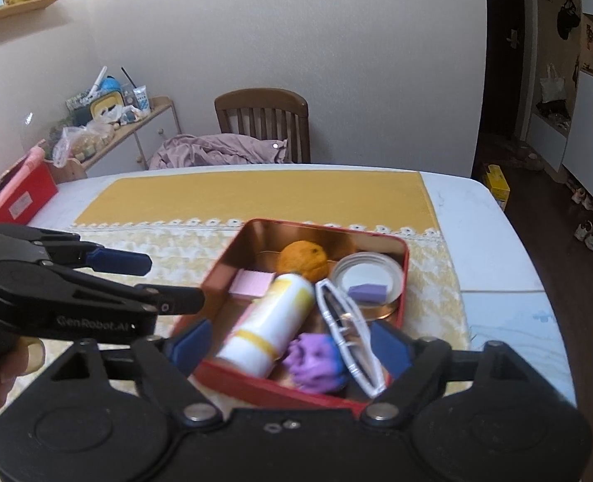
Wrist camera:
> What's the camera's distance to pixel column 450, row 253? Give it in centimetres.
37.1 centimetres
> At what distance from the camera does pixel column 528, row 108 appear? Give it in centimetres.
205.4 centimetres
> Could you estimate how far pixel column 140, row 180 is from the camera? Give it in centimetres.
63.0 centimetres
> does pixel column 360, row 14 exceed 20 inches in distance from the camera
yes
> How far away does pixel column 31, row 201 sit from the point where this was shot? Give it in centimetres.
60.4 centimetres
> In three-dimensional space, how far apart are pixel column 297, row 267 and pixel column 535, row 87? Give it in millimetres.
3062 millimetres
